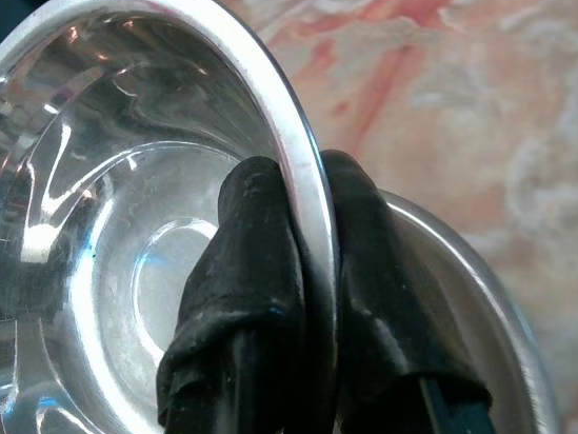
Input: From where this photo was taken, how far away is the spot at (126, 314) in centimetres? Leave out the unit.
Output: 13.8
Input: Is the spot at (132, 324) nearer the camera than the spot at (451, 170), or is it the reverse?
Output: spot at (132, 324)
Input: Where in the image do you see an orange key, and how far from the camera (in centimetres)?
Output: not in this picture
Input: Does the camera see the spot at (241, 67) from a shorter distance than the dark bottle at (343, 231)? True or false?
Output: dark bottle not found
